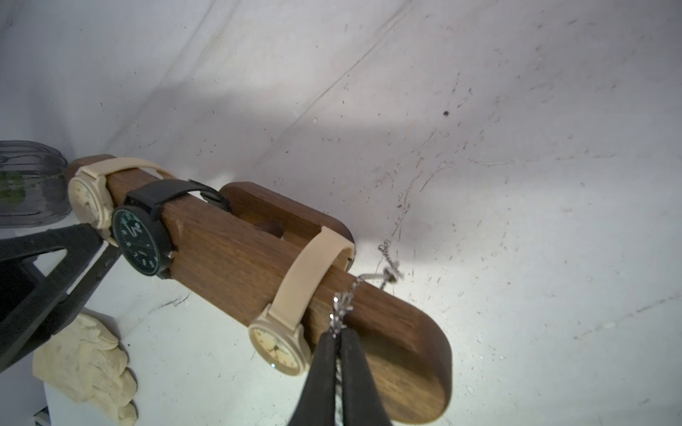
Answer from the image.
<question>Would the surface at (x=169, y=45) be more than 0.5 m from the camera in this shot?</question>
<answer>no</answer>
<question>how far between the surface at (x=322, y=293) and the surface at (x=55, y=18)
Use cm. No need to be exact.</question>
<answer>approx. 46 cm</answer>
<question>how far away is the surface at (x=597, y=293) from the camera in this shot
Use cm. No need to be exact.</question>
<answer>approx. 14 cm</answer>
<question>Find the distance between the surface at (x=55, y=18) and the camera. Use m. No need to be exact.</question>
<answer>approx. 0.29 m</answer>
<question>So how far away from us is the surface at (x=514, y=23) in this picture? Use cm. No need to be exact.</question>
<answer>approx. 14 cm</answer>
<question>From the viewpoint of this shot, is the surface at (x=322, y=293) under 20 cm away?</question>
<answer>yes</answer>
